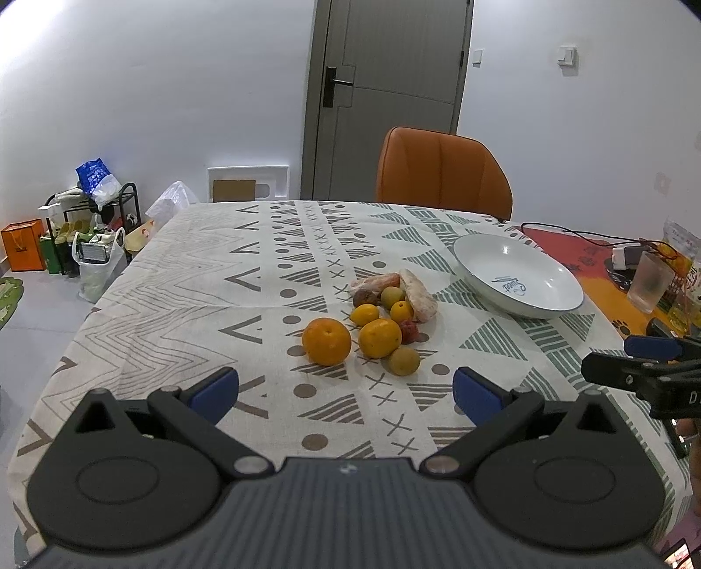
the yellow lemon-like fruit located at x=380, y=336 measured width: 0.04 meters
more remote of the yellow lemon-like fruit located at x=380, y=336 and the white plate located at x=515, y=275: the white plate
